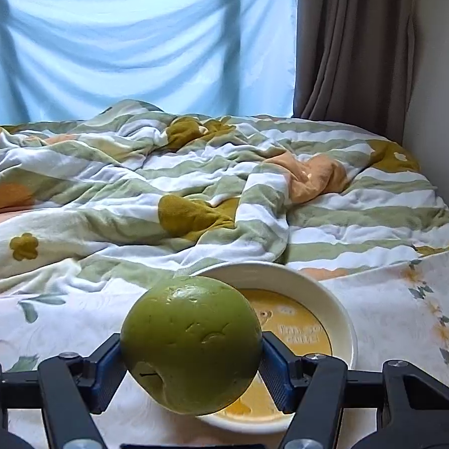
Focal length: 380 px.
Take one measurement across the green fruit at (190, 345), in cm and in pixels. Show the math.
True size ~ 4.8 cm
Edges: (146, 390), (242, 294)
Apparent size = sqrt((242 - 146)**2 + (390 - 294)**2) = 136 px
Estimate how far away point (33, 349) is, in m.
0.370
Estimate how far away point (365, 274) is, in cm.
45.2
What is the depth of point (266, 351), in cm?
12.7
